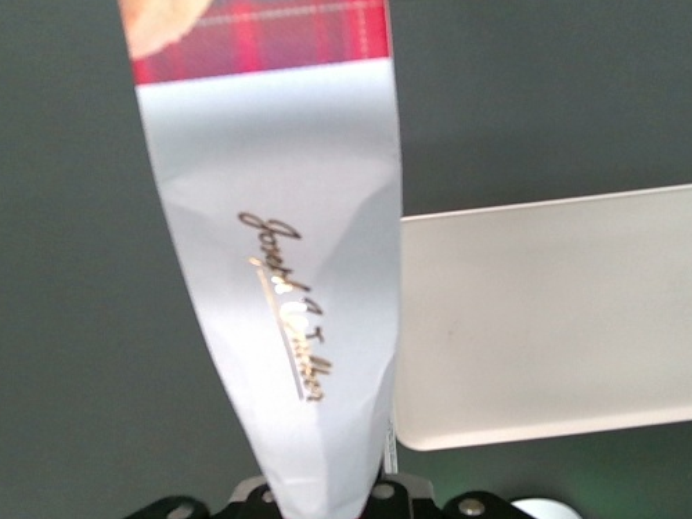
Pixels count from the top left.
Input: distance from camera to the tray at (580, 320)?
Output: approx. 53.6 cm
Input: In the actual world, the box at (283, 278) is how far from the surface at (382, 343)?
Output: approx. 2.1 cm
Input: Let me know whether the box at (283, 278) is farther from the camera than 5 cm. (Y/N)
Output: Y
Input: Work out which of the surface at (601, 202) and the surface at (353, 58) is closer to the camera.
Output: the surface at (353, 58)
